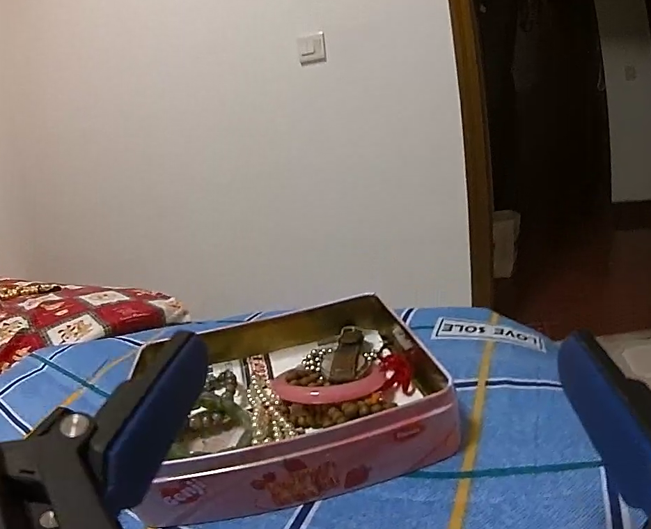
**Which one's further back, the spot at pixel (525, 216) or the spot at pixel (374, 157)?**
spot at pixel (525, 216)

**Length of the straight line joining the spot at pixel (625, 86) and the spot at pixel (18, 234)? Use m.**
3.86

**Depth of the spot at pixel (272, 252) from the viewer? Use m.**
1.48

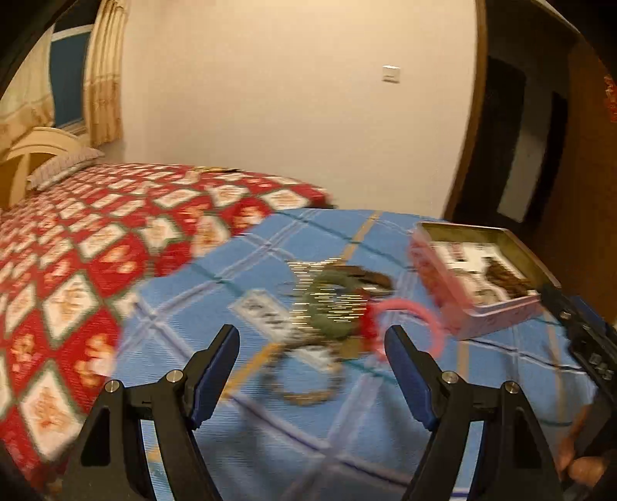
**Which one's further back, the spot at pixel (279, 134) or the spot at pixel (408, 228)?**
spot at pixel (279, 134)

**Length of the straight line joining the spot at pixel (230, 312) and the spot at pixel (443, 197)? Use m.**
1.34

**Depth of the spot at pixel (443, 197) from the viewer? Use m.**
1.17

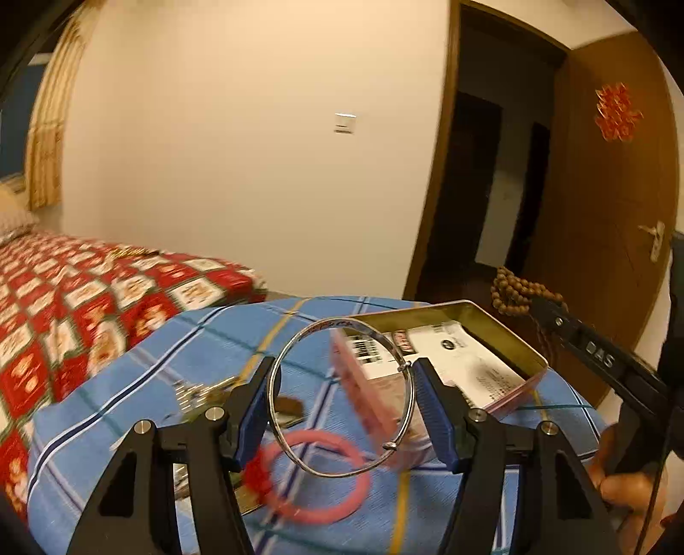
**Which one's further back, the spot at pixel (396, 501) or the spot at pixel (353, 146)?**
spot at pixel (353, 146)

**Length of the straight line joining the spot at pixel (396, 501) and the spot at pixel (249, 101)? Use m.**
1.54

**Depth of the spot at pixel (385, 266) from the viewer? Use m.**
1.35

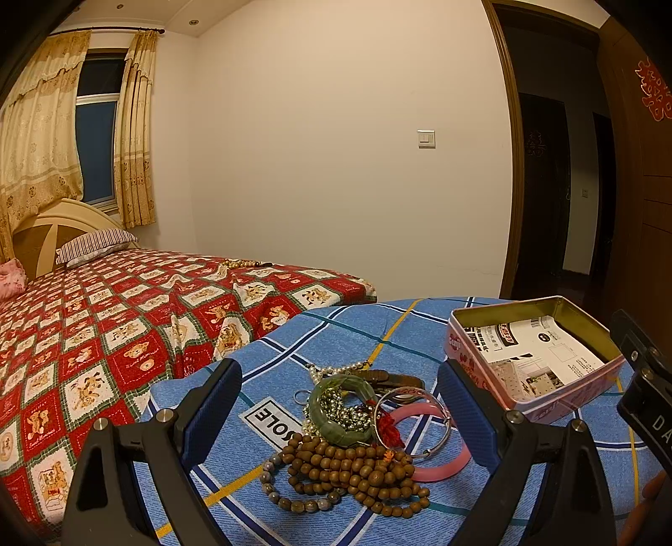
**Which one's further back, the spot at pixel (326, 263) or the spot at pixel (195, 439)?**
spot at pixel (326, 263)

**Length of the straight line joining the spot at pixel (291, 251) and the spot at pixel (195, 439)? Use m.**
1.64

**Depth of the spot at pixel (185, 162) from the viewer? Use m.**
1.78

